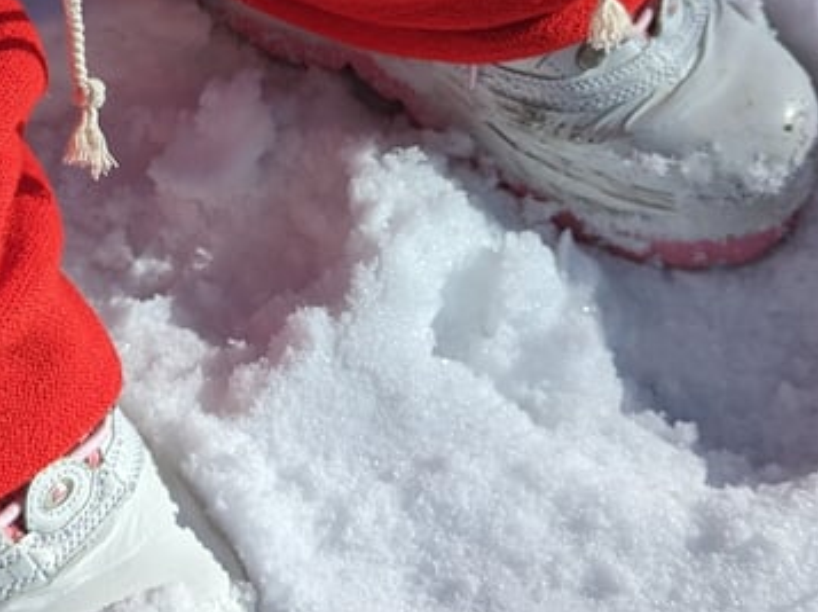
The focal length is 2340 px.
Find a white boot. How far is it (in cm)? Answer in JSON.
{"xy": [624, 122], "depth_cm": 80.4}
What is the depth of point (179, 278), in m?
0.807
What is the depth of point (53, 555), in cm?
69.1
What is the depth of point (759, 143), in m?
0.807
